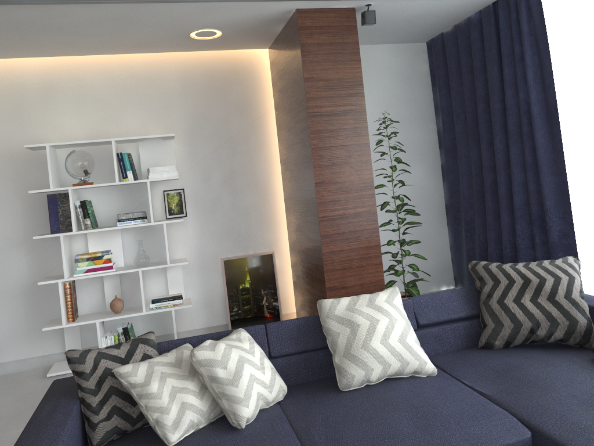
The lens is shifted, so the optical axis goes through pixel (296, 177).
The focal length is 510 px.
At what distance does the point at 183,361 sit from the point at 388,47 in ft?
12.1

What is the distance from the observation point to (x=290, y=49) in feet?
13.0

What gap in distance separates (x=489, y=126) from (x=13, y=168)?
3.99 meters

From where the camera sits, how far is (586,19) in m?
3.37

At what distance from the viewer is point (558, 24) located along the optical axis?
3.53 meters

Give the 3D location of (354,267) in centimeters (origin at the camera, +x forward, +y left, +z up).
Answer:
(373, -42, -66)

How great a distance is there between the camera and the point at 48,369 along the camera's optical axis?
420 centimetres

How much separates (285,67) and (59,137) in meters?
2.00

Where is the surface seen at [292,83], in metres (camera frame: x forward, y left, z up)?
(3.99, 0.03, 0.73)

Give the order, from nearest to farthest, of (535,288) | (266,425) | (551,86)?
(266,425) → (535,288) → (551,86)

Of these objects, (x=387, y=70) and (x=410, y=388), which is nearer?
(x=410, y=388)

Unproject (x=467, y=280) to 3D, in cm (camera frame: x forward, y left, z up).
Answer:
(485, -161, -97)

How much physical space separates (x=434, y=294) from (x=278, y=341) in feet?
3.09

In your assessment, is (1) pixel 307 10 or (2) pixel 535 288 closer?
(2) pixel 535 288

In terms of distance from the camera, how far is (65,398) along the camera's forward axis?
2150 millimetres

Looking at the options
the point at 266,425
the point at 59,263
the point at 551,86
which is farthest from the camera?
the point at 59,263

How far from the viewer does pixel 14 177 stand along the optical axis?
13.9 ft

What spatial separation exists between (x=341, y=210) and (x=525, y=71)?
5.57ft

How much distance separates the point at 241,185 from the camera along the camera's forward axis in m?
4.72

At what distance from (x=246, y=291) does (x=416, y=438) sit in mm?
2889

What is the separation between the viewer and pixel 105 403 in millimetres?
2143

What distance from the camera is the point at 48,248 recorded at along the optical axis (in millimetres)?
4296

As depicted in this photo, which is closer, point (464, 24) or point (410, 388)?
point (410, 388)
